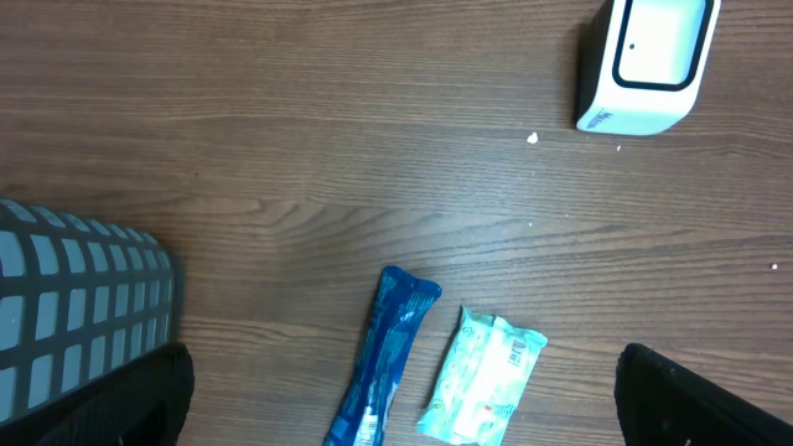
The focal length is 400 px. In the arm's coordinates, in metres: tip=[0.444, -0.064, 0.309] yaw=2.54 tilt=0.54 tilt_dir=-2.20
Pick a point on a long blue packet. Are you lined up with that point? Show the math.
Long blue packet: pixel (409, 295)
Spot straight below the gripper: (393, 285)
Offset right in the picture ≈ 0.015 m
Offset up in the picture ≈ -0.009 m
Picture right, in the arm's axes = (cos(yaw), sin(yaw)) = (cos(2.54), sin(2.54)) = (-0.824, 0.566)
Picture up, in the arm's axes = (-sin(yaw), cos(yaw)) = (-0.566, -0.824)
Move = offset right × picture right + offset up × picture up = 0.015 × (-0.824, 0.566) + (-0.009) × (-0.566, -0.824) = (-0.007, 0.016) m
Goal = tip + move = (0.444, -0.064) + (-0.007, 0.016) = (0.437, -0.048) m
Distance to move = √((-0.007)² + 0.016²) = 0.017 m
Lined up (within 0.02 m)? 0.017 < 0.02, so yes
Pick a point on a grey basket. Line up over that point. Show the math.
Grey basket: pixel (89, 273)
Spot straight below the gripper: (393, 285)
Offset right in the picture ≈ -0.193 m
Offset up in the picture ≈ 0.014 m
Picture right, in the arm's axes = (cos(yaw), sin(yaw)) = (cos(2.54), sin(2.54)) = (-0.824, 0.566)
Picture up, in the arm's axes = (-sin(yaw), cos(yaw)) = (-0.566, -0.824)
Move = offset right × picture right + offset up × picture up = -0.193 × (-0.824, 0.566) + 0.014 × (-0.566, -0.824) = (0.151, -0.121) m
Goal = tip + move = (0.444, -0.064) + (0.151, -0.121) = (0.595, -0.185) m
Distance to move = √(0.151² + (-0.121)²) = 0.193 m
Lined up already (within 0.02 m)? 0.193 ≥ 0.02, so no
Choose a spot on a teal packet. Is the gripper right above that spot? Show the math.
Teal packet: pixel (493, 352)
Spot straight below the gripper: (393, 285)
Offset right in the picture ≈ 0.094 m
Offset up in the picture ≈ -0.061 m
Picture right, in the arm's axes = (cos(yaw), sin(yaw)) = (cos(2.54), sin(2.54)) = (-0.824, 0.566)
Picture up, in the arm's axes = (-sin(yaw), cos(yaw)) = (-0.566, -0.824)
Move = offset right × picture right + offset up × picture up = 0.094 × (-0.824, 0.566) + (-0.061) × (-0.566, -0.824) = (-0.043, 0.103) m
Goal = tip + move = (0.444, -0.064) + (-0.043, 0.103) = (0.401, 0.039) m
Distance to move = √((-0.043)² + 0.103²) = 0.112 m
Lined up (within 0.02 m)? 0.112 ≥ 0.02, so no
